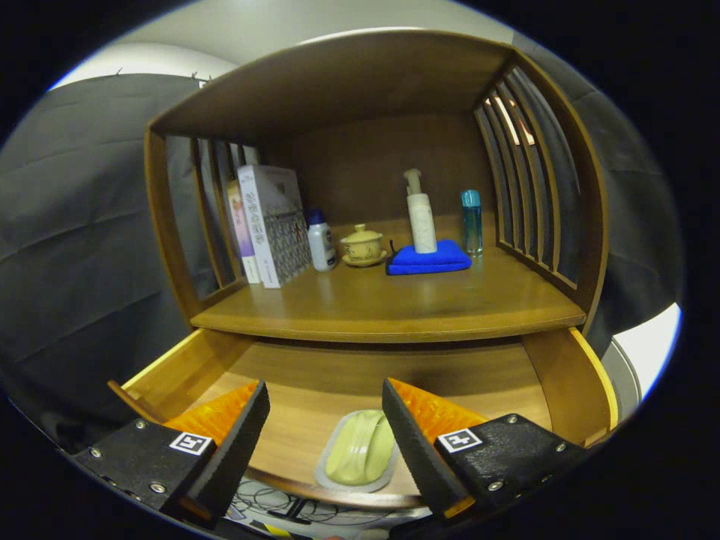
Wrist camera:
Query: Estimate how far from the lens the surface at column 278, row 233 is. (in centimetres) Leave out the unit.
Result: 41.5
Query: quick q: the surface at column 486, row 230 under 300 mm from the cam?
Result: No
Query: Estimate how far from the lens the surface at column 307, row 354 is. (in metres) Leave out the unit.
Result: 0.360
